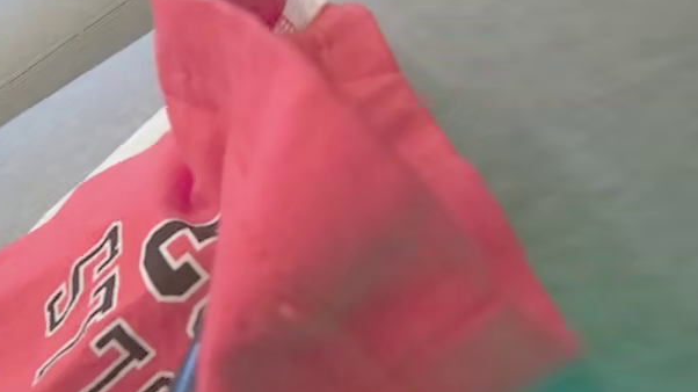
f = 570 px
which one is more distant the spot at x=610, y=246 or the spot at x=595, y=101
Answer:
The spot at x=595, y=101.
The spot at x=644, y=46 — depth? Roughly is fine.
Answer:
14 centimeters.
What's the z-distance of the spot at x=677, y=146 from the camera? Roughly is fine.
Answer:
12 centimeters.
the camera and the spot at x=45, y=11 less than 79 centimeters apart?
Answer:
Yes.
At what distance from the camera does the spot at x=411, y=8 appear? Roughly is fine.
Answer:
19 centimeters.
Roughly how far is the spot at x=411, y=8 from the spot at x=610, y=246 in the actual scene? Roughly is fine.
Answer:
10 centimeters.
